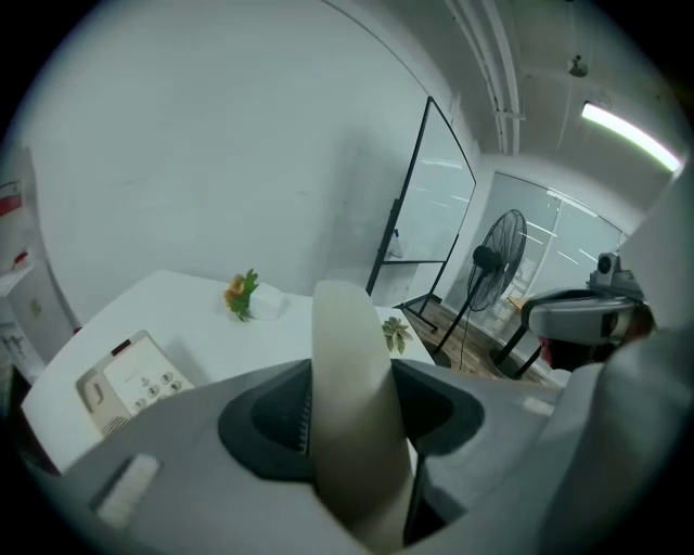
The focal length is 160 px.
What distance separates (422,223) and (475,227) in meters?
1.886

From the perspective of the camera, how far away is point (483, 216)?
1934mm

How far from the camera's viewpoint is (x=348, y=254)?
1.069 meters

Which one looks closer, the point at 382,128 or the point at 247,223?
the point at 247,223

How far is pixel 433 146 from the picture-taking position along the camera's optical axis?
651 millimetres

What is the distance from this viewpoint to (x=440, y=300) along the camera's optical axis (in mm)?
2563

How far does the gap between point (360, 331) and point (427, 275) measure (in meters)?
2.355

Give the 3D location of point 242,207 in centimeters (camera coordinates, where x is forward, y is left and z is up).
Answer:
(56.3, 43.3, 29.2)

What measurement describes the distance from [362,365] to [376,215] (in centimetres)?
110.0

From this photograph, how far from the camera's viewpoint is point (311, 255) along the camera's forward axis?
89.3cm

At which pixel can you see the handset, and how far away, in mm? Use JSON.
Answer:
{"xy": [349, 370], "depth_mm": 82}

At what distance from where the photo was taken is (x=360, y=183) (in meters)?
0.860

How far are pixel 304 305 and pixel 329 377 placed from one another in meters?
0.405

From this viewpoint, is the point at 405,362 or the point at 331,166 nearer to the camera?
the point at 405,362

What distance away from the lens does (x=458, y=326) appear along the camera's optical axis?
205.6cm

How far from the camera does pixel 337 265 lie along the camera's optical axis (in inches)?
41.37

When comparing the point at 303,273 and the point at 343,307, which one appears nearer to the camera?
the point at 343,307

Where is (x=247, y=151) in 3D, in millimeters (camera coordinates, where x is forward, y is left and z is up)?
(466, 385, 488)
